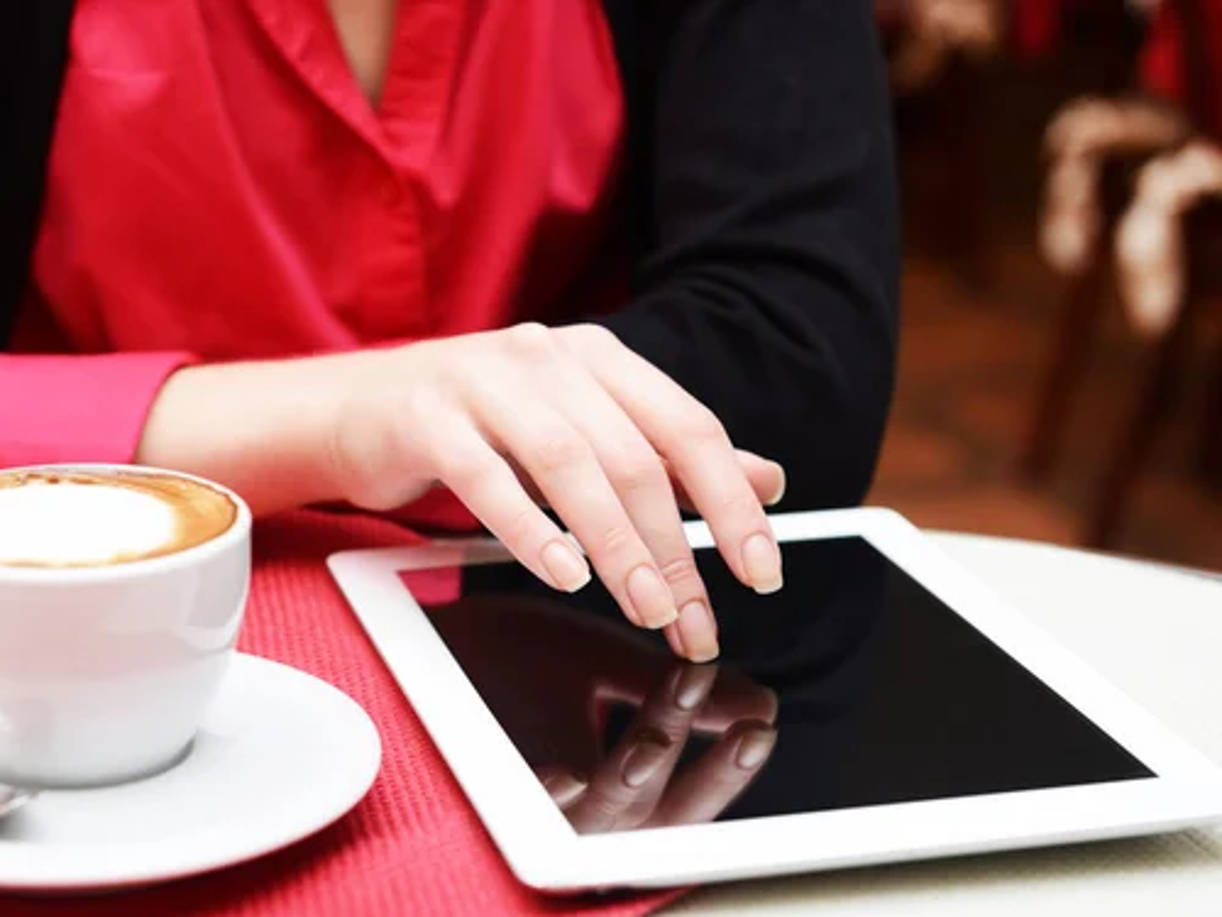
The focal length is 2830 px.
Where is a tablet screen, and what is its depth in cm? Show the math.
Pixel: (761, 700)
Edges: (460, 663), (1149, 773)
Size in pixels = √((1149 - 460)² + (773 - 663)²) = 698 px
Physical size ≈ 18.4 cm
Distance = focal length × physical size / size in pixels = 2830 × 18.4 / 698 = 74.6 cm
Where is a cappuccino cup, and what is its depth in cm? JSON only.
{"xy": [40, 617], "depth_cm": 66.7}
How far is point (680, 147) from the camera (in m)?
1.079
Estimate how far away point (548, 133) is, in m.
1.089
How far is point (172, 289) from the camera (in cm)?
108.1
